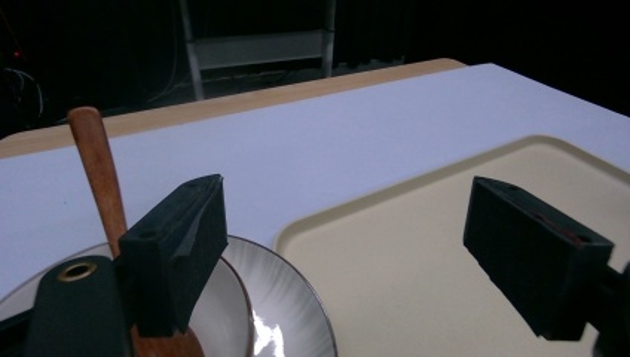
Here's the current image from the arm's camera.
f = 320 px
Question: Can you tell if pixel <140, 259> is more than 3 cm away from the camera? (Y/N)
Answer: Y

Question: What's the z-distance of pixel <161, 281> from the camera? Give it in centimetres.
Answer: 6.1 cm

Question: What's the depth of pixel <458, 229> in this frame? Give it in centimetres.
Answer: 26.3 cm

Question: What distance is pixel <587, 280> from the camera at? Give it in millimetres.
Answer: 63 mm

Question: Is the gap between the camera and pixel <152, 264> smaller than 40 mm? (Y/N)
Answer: N

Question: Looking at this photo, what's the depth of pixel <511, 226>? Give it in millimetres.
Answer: 77 mm

